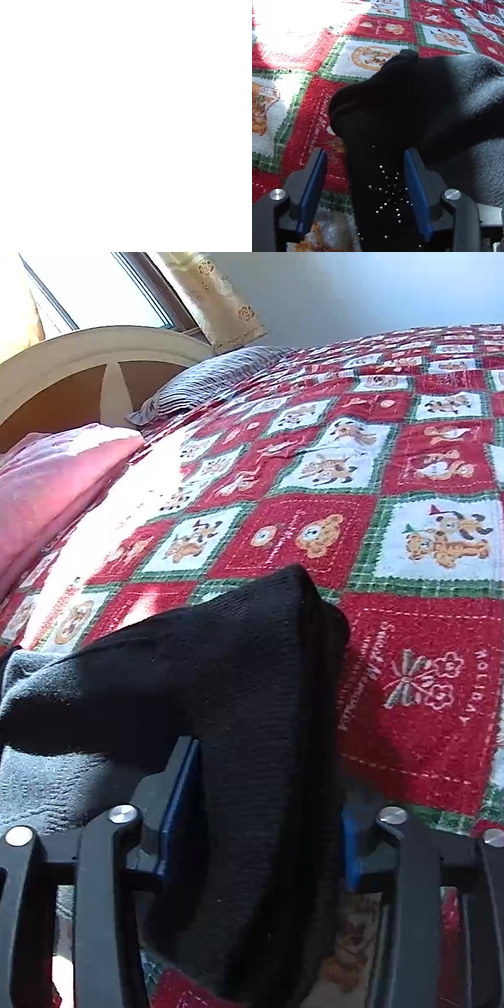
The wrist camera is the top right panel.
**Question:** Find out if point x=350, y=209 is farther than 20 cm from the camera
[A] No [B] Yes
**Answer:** [A]

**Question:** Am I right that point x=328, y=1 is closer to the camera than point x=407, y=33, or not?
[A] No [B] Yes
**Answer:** [A]

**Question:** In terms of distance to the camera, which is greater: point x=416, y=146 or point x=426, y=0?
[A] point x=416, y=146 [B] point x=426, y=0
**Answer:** [B]

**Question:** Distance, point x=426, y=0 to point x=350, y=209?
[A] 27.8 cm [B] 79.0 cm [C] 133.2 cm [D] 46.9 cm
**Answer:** [D]

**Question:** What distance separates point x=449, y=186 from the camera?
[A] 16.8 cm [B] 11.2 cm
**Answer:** [B]

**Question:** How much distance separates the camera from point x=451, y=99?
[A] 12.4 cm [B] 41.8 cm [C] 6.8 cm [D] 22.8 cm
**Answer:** [A]

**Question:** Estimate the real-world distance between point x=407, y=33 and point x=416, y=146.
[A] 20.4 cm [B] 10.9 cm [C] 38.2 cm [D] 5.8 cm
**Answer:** [A]

